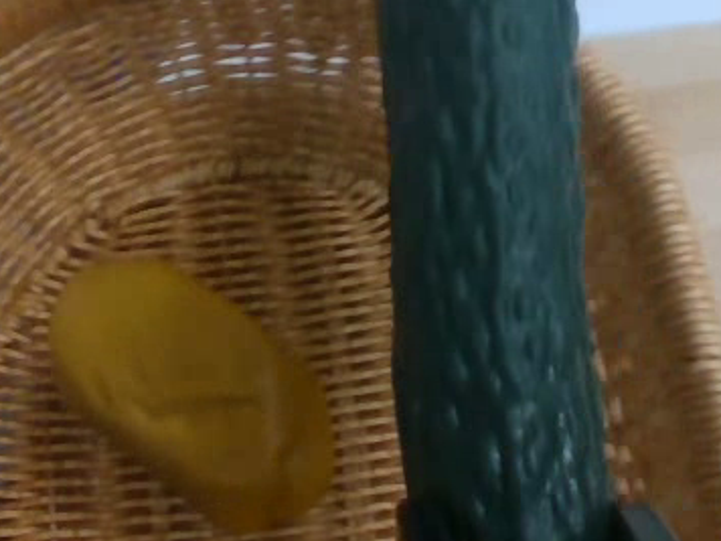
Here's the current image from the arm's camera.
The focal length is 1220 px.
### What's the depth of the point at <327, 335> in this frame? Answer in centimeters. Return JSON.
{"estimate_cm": 37}

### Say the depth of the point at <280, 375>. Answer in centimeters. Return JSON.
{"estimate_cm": 34}

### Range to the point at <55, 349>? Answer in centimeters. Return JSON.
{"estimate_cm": 34}

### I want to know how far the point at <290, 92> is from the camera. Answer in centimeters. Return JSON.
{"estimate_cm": 39}

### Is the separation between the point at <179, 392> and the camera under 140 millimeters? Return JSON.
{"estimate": false}

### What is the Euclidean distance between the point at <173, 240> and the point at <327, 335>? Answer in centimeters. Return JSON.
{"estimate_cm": 6}

